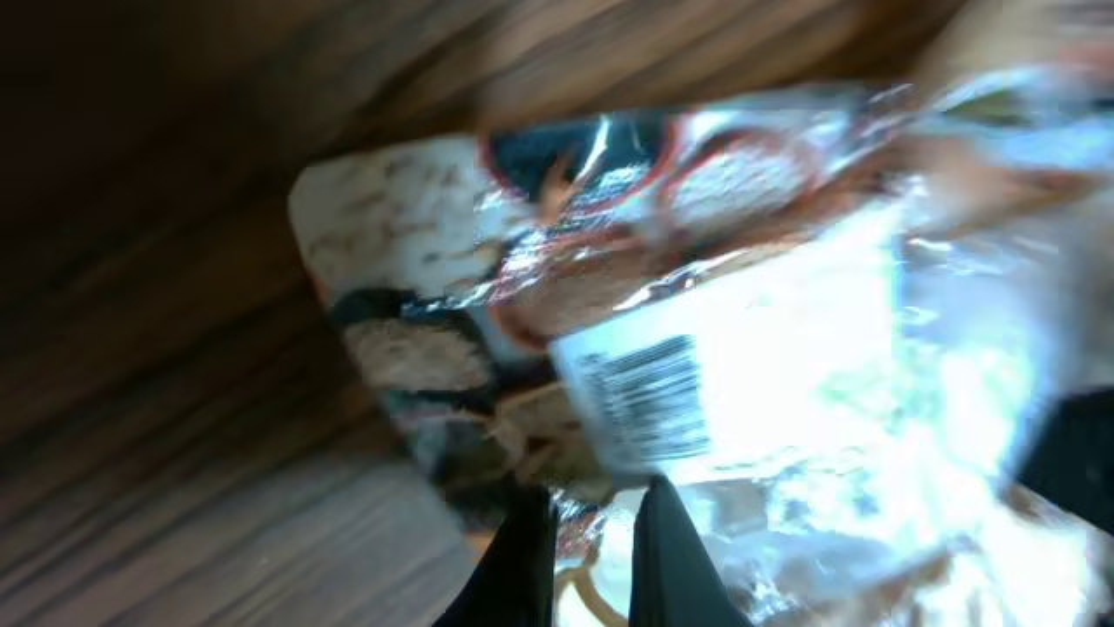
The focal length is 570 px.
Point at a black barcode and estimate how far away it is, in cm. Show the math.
Pixel: (644, 384)
Edges: (601, 415), (699, 393)
Size in the image = √((699 − 601)² + (415 − 393)²) = 100 px
Physical size ≈ 1.5 cm
Depth = focal length × physical size / size in the image = 570 × 1.5 / 100 = 8.6 cm
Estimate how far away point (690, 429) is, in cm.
8.8
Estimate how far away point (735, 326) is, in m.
0.082
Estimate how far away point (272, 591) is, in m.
0.089
